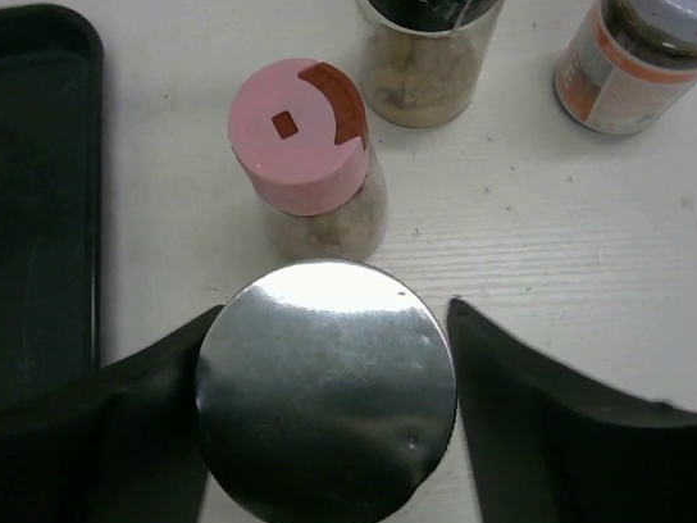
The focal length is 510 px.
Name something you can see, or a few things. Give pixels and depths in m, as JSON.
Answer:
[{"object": "white-capped jar", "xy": [663, 27], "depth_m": 0.188}, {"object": "pink-capped jar", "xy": [310, 155], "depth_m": 0.164}, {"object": "black-capped jar", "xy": [432, 14], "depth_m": 0.185}]

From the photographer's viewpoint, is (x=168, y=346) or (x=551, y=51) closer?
(x=168, y=346)

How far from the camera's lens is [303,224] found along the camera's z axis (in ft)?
0.671

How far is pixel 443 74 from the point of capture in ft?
0.736

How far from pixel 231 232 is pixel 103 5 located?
0.172 metres

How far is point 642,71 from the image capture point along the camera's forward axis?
0.212 m

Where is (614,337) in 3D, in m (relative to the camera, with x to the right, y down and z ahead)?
(0.133, 0.038, 0.248)

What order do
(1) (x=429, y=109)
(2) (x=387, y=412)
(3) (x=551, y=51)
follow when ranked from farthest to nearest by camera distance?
(3) (x=551, y=51) → (1) (x=429, y=109) → (2) (x=387, y=412)

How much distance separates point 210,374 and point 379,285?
1.52 inches

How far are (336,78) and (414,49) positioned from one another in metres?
0.055

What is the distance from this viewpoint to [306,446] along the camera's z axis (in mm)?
98

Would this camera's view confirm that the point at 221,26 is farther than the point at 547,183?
Yes

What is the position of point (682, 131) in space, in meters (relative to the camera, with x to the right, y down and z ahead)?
(0.183, -0.071, 0.268)

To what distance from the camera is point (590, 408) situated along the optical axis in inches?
2.78

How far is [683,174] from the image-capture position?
26.3 centimetres

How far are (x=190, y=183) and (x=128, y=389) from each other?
0.211 metres

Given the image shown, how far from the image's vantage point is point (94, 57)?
0.905ft

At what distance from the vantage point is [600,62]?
0.227 metres
